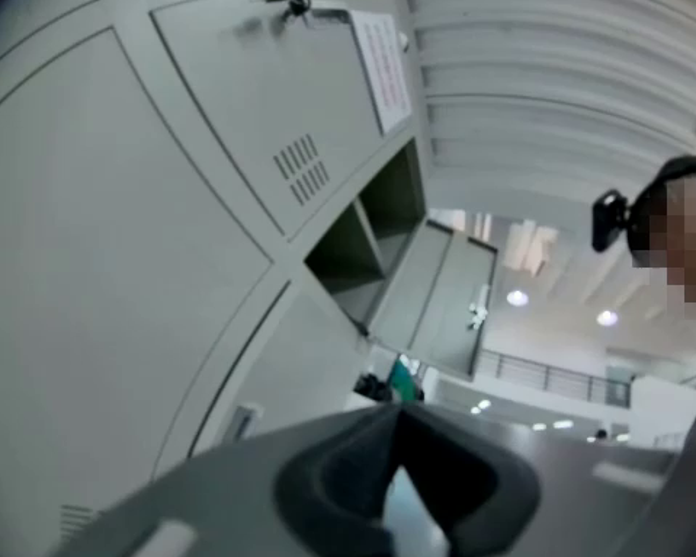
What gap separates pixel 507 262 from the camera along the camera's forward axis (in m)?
4.064

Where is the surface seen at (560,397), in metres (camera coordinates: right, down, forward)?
(5.186, 3.013, 3.398)

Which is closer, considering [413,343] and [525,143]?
[413,343]

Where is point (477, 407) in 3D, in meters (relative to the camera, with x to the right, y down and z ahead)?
(3.021, 3.172, 4.160)

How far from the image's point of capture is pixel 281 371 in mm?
266

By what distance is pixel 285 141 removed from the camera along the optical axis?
0.735 feet

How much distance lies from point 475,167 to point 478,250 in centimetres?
118.4

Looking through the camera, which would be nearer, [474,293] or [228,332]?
[228,332]

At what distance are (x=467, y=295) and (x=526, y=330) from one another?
5962mm

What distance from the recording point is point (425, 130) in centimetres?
130.4

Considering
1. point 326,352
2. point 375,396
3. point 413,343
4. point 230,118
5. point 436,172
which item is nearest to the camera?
point 230,118

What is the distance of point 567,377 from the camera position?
3540 mm

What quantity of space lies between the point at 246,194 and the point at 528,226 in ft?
15.208

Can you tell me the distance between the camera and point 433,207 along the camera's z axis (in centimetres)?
156.5

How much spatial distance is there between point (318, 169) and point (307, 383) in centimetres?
29.6

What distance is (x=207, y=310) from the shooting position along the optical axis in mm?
195

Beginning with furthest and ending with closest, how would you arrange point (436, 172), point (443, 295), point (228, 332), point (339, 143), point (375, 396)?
point (436, 172), point (375, 396), point (443, 295), point (339, 143), point (228, 332)

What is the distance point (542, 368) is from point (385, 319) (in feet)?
21.117

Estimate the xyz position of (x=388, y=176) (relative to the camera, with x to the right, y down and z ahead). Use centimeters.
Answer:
(10.5, -28.8, 58.2)

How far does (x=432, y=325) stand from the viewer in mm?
460

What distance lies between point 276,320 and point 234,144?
0.604 feet

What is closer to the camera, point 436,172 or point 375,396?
point 375,396

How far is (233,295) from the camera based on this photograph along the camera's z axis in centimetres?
21.5
